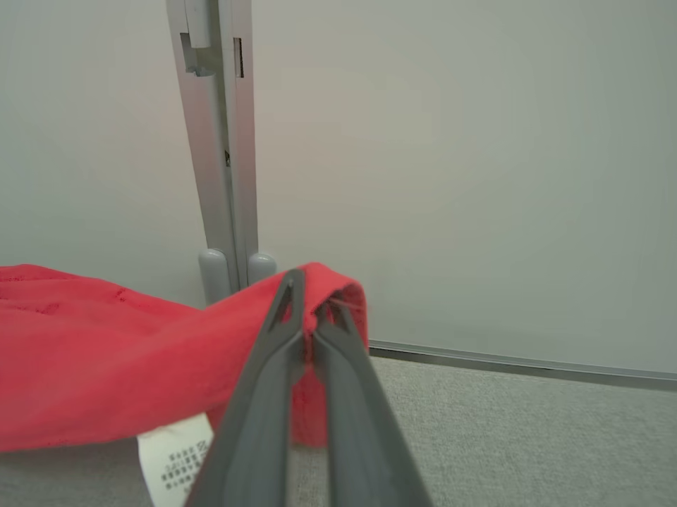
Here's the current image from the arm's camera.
farther item, the spot at [260, 263] vs the spot at [373, 112] = the spot at [260, 263]
farther item, the spot at [513, 269] vs the spot at [247, 117] = the spot at [513, 269]
farther item, the spot at [644, 72] vs the spot at [438, 343] = the spot at [438, 343]
distance the spot at [247, 117] to the spot at [260, 263] = 19.9 centimetres
estimated 3D distance, the spot at [120, 253] to the spot at [438, 343] = 50.8 centimetres
sensor-to-spot at [120, 253] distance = 48.3 centimetres
